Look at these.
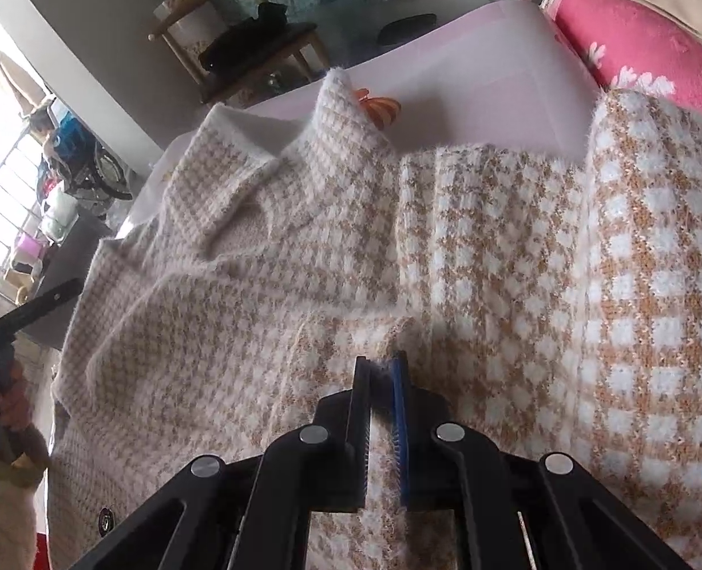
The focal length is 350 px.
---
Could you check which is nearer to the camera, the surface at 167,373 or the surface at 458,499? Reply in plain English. Pretty sure it's the surface at 458,499.
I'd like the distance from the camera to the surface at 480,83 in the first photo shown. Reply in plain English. I'd estimate 21.8 centimetres.
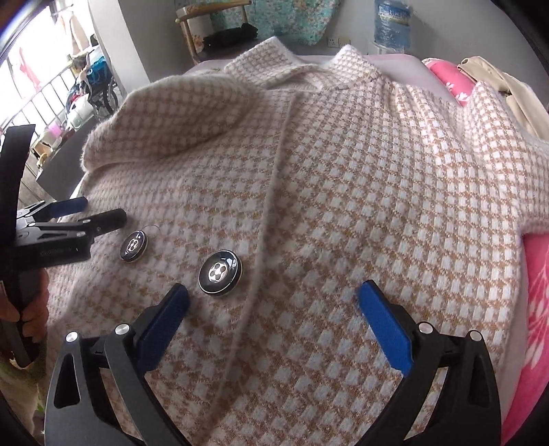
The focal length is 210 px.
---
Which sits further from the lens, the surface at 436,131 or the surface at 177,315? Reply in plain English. That would be the surface at 436,131.
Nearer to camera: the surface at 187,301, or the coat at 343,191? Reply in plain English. The surface at 187,301, I think.
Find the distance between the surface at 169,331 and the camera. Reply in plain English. 8.1 centimetres from the camera.
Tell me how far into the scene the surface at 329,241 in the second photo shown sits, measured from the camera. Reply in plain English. The camera is 12.5 centimetres from the surface at 329,241 in the second photo shown.
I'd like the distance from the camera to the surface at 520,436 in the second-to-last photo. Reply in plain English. About 10.0 centimetres from the camera.
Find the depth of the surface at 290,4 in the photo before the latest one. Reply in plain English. The surface at 290,4 in the photo before the latest one sits about 116.5 centimetres away.
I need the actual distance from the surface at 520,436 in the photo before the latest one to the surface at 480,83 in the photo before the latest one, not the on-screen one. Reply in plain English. They're about 23.7 centimetres apart.
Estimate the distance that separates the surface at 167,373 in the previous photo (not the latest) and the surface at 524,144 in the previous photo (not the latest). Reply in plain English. Around 26.6 centimetres.
